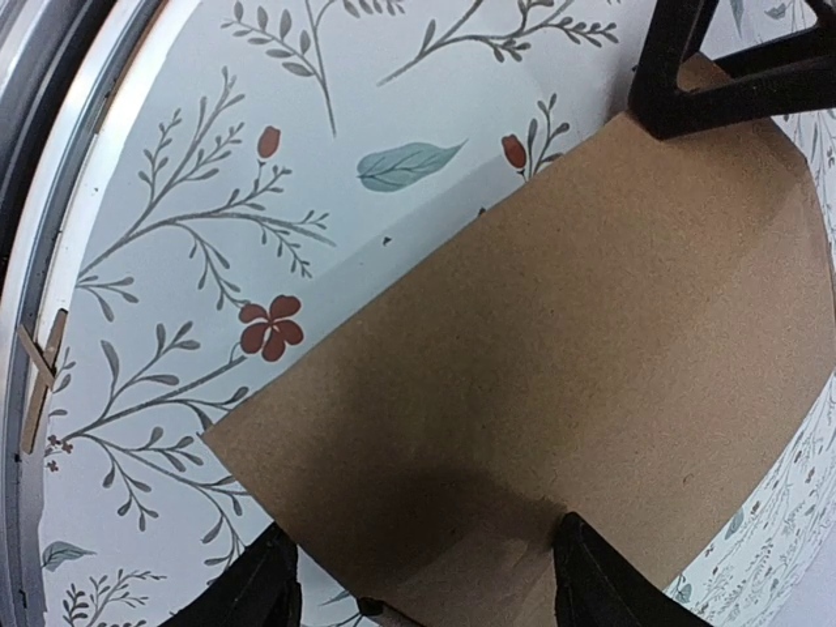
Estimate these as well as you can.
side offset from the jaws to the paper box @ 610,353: right 4.1 centimetres
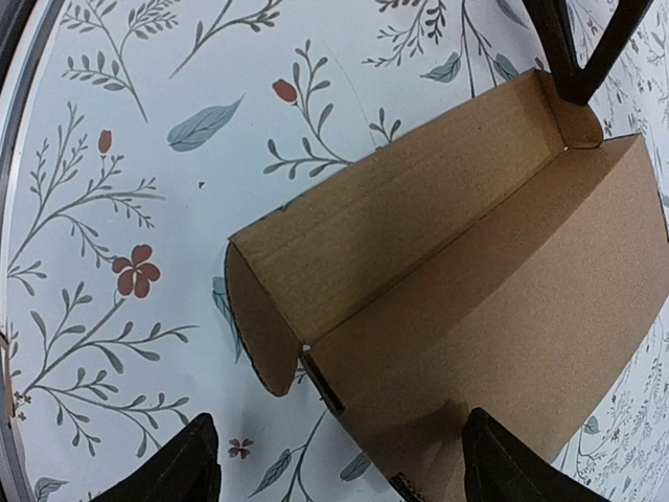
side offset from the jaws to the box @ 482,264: right 4.8 centimetres
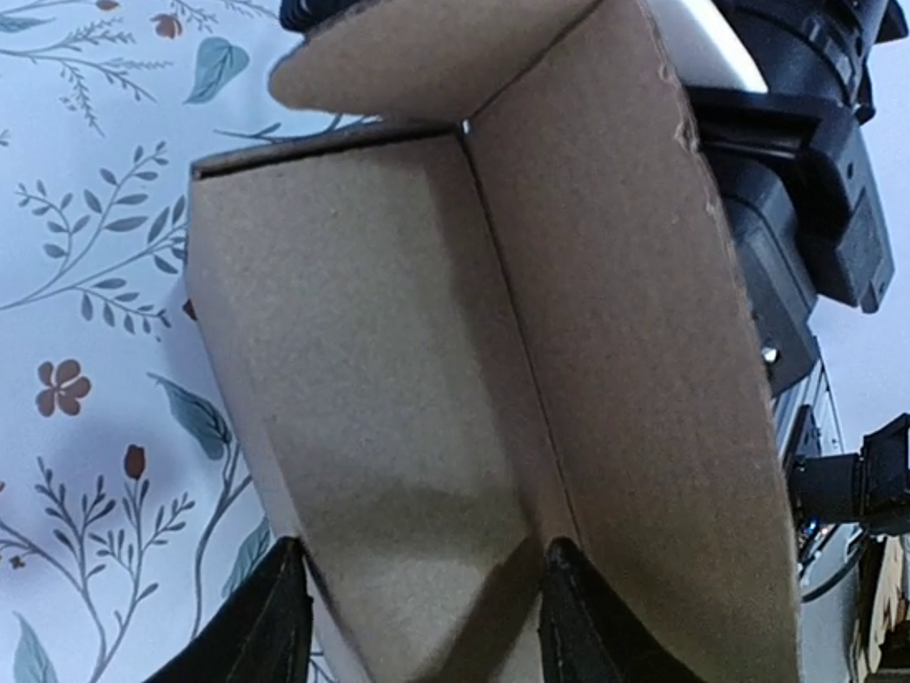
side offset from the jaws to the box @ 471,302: right 0.8 centimetres
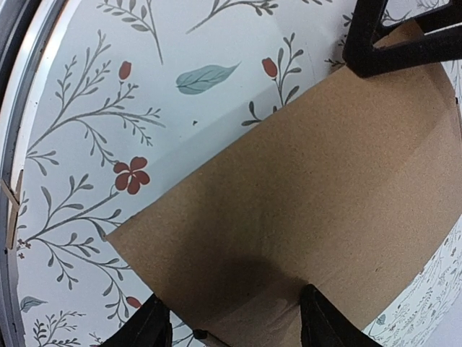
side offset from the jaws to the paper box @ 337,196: right 4.0 centimetres
